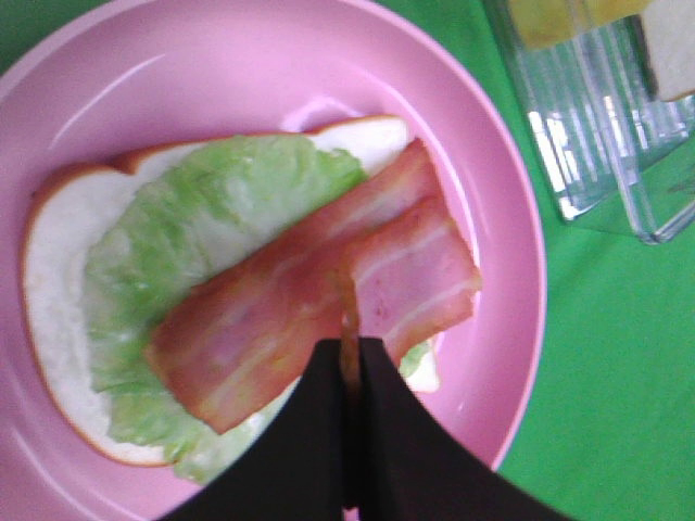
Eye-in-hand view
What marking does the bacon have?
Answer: The bacon has pale streaks running along its reddish-pink surface.
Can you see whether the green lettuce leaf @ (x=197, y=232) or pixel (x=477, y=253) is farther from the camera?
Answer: pixel (x=477, y=253)
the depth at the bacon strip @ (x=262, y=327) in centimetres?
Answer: 15.7
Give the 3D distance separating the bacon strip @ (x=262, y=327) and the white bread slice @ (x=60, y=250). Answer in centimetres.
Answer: 5.9
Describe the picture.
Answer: A dark gripper reaches over a pink plate holding bread topped with lettuce and bacon, with a clear container nearby on a green surface.
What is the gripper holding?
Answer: A thin brown item, seen edge-on
